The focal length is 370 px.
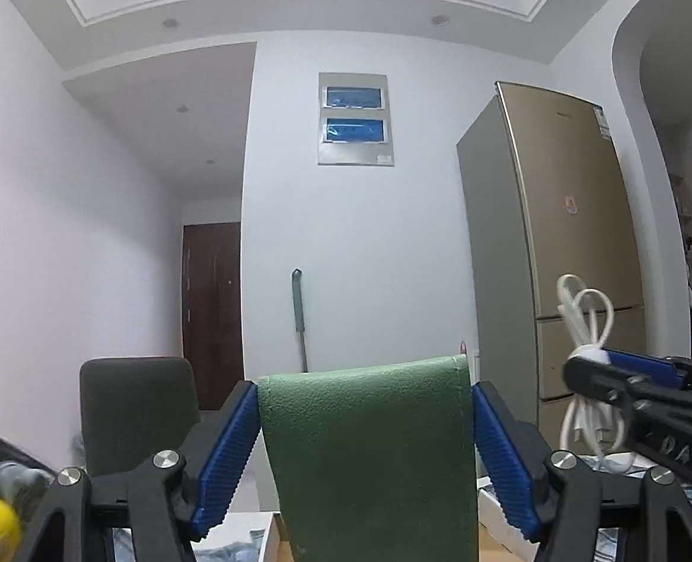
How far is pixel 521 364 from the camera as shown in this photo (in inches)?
42.35

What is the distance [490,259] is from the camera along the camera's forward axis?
1298mm

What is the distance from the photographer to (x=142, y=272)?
9.736ft

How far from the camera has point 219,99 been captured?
2.129 meters

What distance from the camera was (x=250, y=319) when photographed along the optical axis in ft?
4.566

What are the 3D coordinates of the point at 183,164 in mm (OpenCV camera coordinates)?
(-1538, -1100, 3083)

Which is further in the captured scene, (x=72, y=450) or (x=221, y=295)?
(x=221, y=295)

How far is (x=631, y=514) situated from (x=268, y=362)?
1397 mm

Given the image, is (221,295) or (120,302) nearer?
(120,302)

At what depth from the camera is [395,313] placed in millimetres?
1443

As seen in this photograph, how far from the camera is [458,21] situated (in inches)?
58.75

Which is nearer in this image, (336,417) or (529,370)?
(336,417)

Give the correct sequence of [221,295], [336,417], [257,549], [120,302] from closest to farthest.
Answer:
[336,417], [257,549], [120,302], [221,295]

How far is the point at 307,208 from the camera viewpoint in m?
1.473

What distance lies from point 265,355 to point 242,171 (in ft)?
8.219

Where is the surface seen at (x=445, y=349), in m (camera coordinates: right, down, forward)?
(0.407, 0.280, 1.439)

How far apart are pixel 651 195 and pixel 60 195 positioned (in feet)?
10.244

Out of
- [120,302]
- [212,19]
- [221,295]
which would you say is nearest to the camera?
[212,19]

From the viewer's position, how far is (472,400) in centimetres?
10.7

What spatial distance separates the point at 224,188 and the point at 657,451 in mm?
4101

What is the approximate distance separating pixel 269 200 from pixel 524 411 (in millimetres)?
1253

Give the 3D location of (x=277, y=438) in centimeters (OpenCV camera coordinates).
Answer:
(-2.2, 5.0, 10.8)

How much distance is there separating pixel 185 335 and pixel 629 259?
13.374 feet
